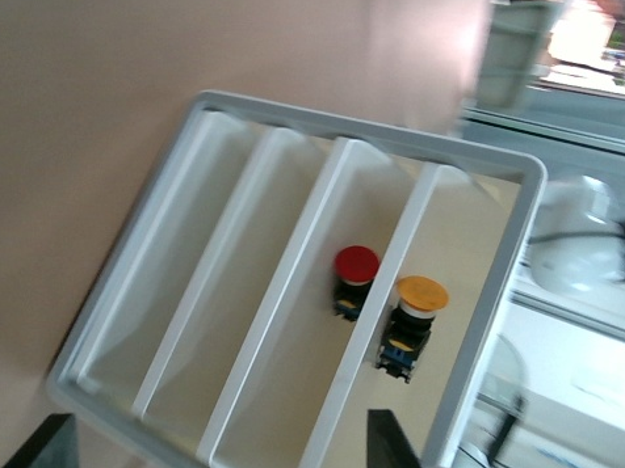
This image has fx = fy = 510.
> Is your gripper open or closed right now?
It is open.
> Give the end-effector-frame move to the red-capped button near [356, 279], all three parts. [m]
0.093 m to the right, then 0.000 m up, then 0.259 m forward
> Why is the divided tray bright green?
The divided tray isn't green; it's grey and white.
> You're trying to reach the yellow-capped button near [416, 319]. Move left or right?
Right
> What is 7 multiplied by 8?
Seven multiplied by eight is 56.
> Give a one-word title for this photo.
Compartments
